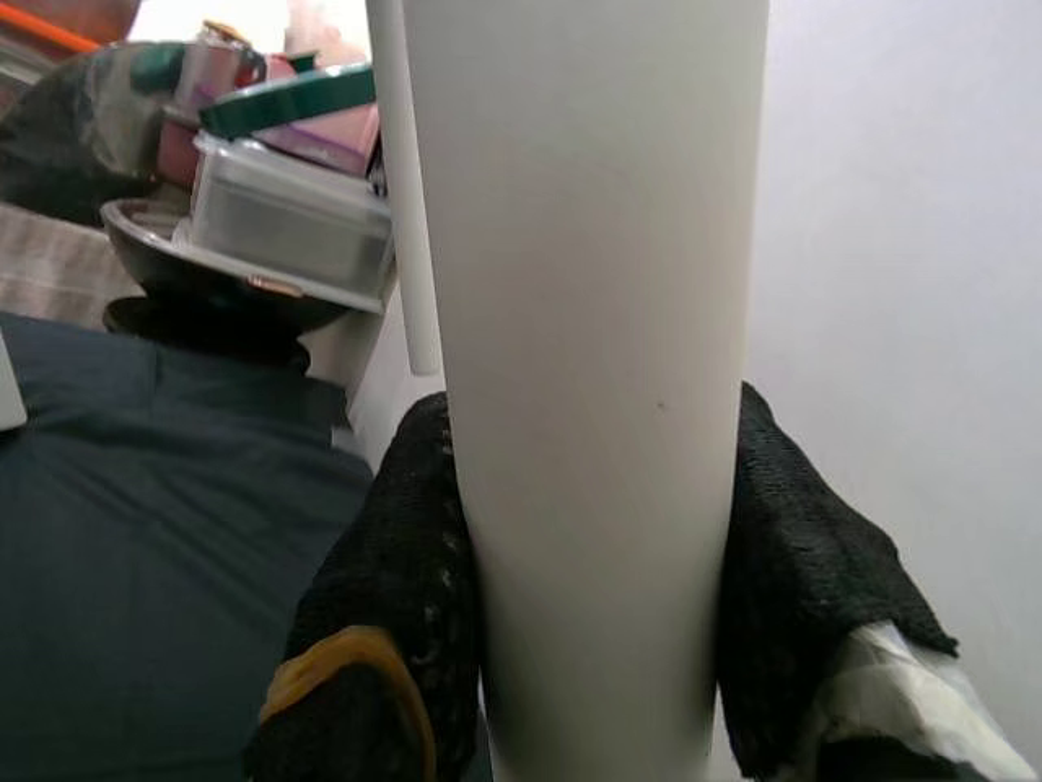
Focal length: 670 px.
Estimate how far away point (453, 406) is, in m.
0.06
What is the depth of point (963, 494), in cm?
25.0
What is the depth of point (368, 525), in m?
0.06
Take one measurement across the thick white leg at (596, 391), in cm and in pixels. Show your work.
Actual size ≈ 2.7 cm
Edges: (448, 391), (739, 391)
Size in the image = 739 − 448 = 291 px
